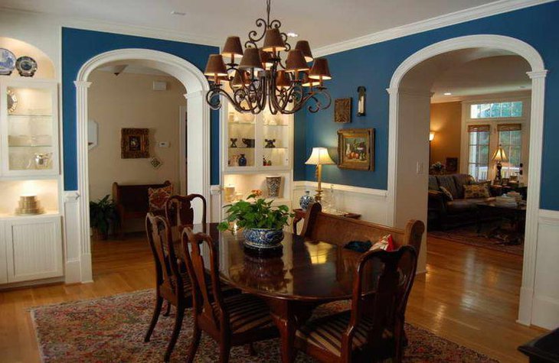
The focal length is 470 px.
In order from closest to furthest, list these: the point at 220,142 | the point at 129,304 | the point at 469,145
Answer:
the point at 129,304, the point at 220,142, the point at 469,145

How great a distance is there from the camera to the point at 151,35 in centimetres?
507

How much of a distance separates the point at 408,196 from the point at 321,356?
313cm

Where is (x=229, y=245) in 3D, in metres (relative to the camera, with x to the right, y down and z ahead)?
(-0.36, 0.46, 3.36)

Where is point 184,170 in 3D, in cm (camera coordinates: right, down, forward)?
(-158, -18, 784)

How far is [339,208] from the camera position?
5.82 metres

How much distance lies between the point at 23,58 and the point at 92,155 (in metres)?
2.71

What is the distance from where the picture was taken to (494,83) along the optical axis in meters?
8.80

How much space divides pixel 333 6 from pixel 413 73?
1.30 meters

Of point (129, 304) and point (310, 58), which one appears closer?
point (310, 58)

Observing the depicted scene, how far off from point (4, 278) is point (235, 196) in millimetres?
2623

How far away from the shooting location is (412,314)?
409cm

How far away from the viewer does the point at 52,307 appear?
4129 mm

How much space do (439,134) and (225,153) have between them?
24.8ft

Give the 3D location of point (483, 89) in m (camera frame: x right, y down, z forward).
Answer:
(4.18, -1.90, 9.63)

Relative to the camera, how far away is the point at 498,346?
3475mm

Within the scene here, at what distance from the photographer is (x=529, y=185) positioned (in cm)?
386

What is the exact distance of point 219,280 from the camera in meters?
2.58

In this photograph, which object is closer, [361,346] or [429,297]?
[361,346]

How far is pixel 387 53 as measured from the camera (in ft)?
16.6

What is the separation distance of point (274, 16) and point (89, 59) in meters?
1.94

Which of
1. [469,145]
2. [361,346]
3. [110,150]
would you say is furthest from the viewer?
[469,145]

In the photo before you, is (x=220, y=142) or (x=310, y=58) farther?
(x=220, y=142)
